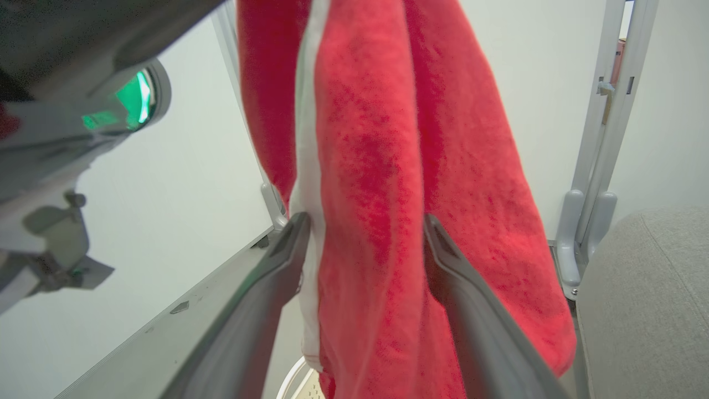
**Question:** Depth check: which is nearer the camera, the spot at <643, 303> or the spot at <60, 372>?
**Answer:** The spot at <643, 303> is in front.

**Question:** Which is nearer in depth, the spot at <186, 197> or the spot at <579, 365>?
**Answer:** The spot at <579, 365> is closer.

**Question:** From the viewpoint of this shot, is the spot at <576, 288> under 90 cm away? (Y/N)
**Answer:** Y

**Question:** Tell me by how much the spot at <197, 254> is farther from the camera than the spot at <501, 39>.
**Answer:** That's about 19.0 cm.

